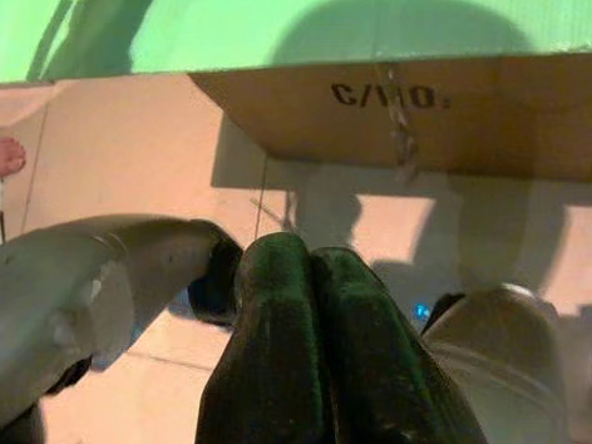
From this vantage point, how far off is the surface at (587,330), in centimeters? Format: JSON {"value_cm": 59.4}
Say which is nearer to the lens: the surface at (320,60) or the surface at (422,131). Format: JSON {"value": "surface at (320,60)"}
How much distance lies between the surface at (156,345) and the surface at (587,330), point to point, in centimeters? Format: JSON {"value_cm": 60.8}
